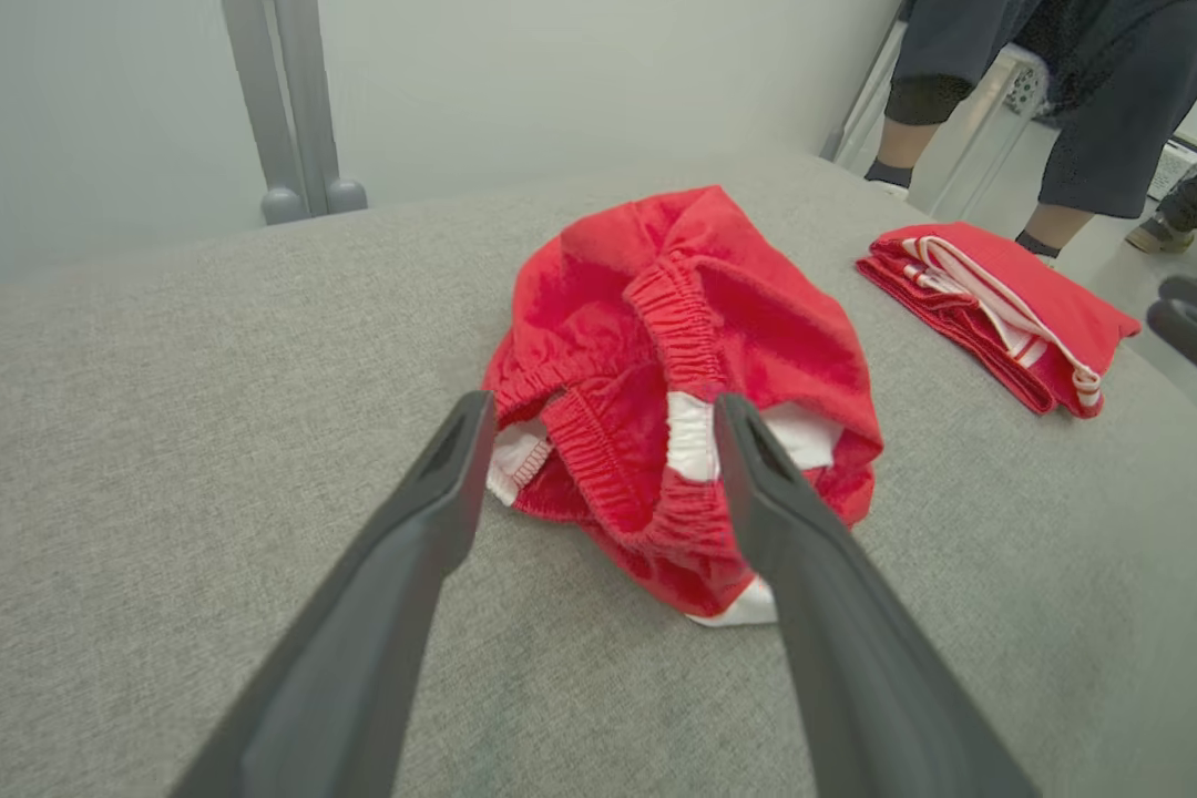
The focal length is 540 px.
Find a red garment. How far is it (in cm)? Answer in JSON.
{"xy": [667, 311], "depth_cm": 15.0}
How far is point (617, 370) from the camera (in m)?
0.184
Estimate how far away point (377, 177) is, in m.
0.634
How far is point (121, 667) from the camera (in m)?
0.155
